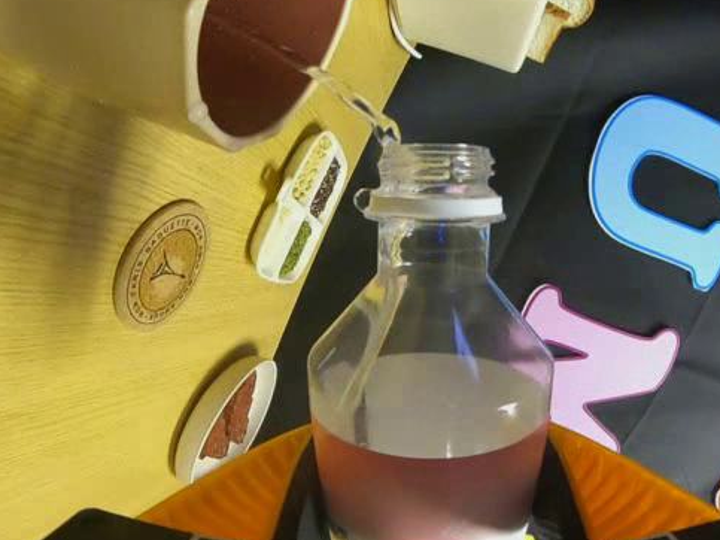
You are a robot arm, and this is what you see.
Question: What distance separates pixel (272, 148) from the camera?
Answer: 0.359m.

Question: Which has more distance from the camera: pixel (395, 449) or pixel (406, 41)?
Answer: Pixel (406, 41).

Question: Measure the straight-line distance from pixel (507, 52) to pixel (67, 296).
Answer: 0.475m.

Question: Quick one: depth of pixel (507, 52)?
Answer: 0.453m.

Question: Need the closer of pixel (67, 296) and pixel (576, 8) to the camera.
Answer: Pixel (67, 296).

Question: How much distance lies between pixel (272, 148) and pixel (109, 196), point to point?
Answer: 0.170m.

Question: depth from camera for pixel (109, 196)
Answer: 0.212m.

